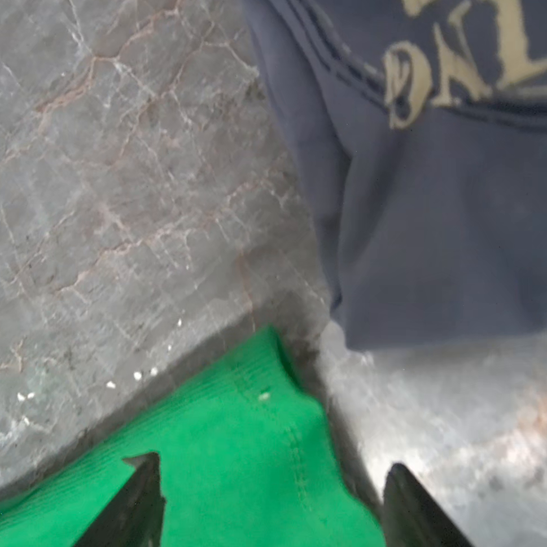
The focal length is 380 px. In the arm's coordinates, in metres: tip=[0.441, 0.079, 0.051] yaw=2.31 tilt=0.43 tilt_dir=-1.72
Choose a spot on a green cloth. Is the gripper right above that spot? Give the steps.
Green cloth: at (269, 532)
Spot straight below the gripper: (299, 415)
Error right in the image ≈ -0.012 m
Error up in the image ≈ -0.047 m
Image right, in the arm's axes = (cos(yaw), sin(yaw)) = (cos(2.31), sin(2.31)) = (-0.674, 0.739)
Image up, in the arm's axes = (-sin(yaw), cos(yaw)) = (-0.739, -0.674)
Move = error right × image right + error up × image up = -0.012 × (-0.674, 0.739) + (-0.047) × (-0.739, -0.674) = (0.043, 0.023) m
Goal = tip + move = (0.441, 0.079) + (0.043, 0.023) = (0.484, 0.102) m
Distance to move = √(0.043² + 0.023²) = 0.049 m
Lined up (within 0.02 m)? 0.049 ≥ 0.02, so no
